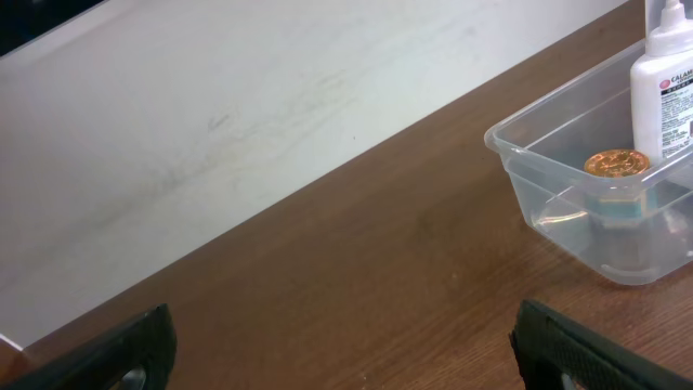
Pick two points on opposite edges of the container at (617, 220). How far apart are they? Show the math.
True size ≈ 16.1 cm
Opposite edges: (561, 86), (659, 276)
Size in the image = √((659 − 561)² + (276 − 86)²) = 214 px
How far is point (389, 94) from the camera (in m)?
0.61
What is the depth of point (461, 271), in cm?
31.8
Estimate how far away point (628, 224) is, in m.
0.21
